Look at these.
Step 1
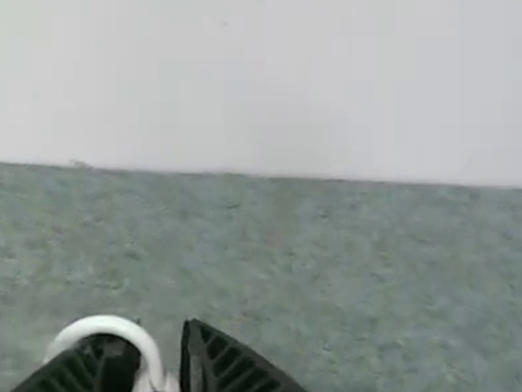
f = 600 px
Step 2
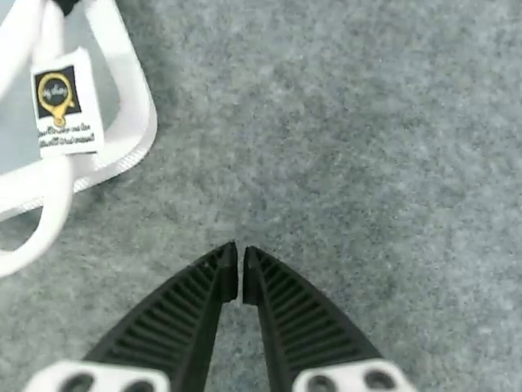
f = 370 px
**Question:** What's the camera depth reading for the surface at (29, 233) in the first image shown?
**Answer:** Close to 402 millimeters.

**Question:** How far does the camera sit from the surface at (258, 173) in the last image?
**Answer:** It's 146 millimeters away.

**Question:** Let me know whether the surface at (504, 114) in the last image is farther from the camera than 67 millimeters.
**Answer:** Yes.

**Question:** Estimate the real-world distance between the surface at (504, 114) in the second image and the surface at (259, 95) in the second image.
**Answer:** It comes to 100 millimeters.

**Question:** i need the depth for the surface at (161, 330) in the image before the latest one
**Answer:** Maybe 357 millimeters.

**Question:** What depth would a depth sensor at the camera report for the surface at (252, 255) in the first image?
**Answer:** Roughly 412 millimeters.

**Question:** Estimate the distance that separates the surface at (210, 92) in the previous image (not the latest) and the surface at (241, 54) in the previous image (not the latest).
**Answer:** I'd say 37 millimeters.

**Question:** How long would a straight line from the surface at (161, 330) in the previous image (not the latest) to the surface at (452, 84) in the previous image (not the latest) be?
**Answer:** About 276 millimeters, straight-line.

